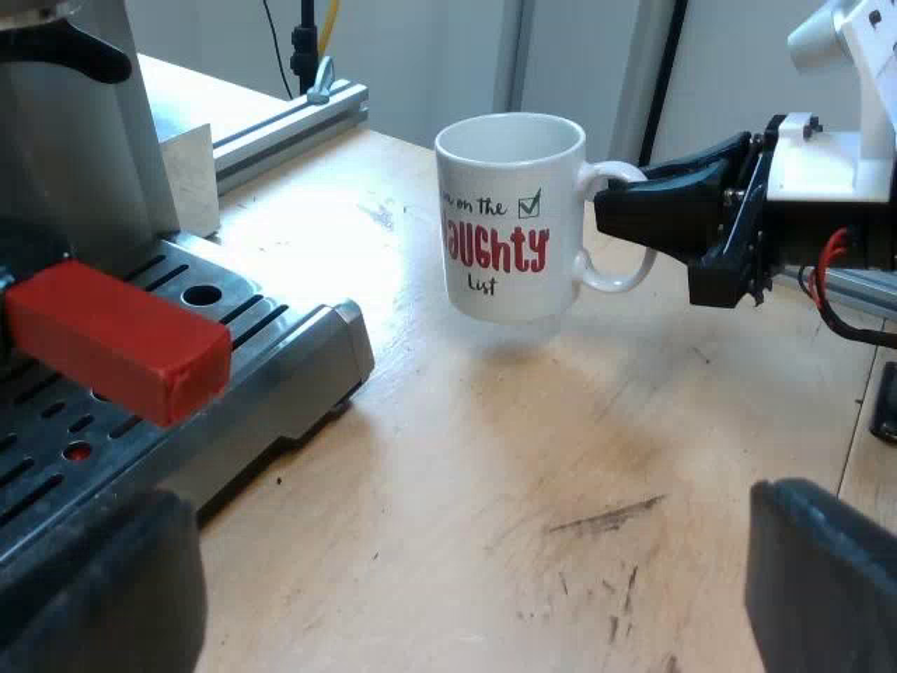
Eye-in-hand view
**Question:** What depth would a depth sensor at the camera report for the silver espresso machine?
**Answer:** 0.414 m

